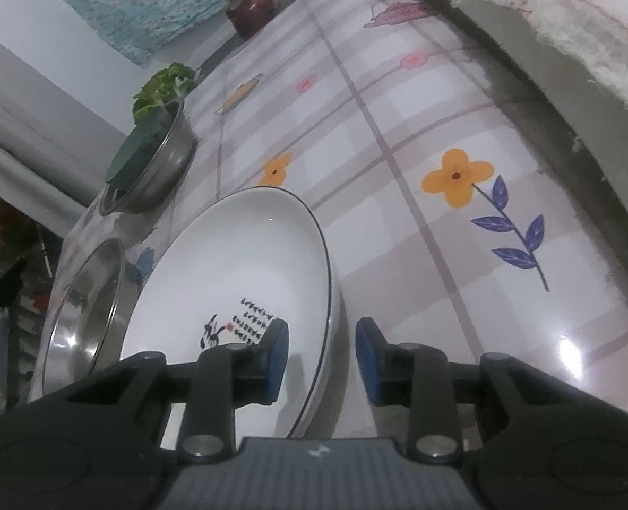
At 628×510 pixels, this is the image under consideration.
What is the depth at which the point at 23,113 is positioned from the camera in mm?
1488

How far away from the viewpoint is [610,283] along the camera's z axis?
4.74 inches

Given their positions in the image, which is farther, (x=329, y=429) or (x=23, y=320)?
(x=23, y=320)

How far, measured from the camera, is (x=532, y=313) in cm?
13.0

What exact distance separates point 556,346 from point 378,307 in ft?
0.265

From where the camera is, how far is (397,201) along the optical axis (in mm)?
198

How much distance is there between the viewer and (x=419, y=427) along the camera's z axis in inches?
2.52

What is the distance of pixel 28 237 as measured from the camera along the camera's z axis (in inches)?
75.67

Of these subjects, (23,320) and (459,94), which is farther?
(23,320)

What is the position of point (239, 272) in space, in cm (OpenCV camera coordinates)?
(-4.0, 0.9, 20.9)

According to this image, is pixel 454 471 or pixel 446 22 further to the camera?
pixel 446 22

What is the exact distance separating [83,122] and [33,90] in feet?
1.078

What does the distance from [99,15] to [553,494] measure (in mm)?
2505

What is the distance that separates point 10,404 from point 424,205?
2761mm

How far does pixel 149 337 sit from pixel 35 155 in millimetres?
1826

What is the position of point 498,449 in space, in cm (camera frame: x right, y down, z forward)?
(2.9, 3.1, 5.3)

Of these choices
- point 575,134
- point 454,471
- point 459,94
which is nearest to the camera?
point 454,471

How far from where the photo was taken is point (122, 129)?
5.773 ft

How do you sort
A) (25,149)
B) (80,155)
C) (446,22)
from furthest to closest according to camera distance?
(80,155)
(25,149)
(446,22)

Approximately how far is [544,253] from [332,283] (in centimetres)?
8.7

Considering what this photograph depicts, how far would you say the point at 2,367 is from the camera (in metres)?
1.875

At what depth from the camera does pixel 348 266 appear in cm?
19.9

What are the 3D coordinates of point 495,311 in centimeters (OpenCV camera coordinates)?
(6.9, 2.2, 14.0)
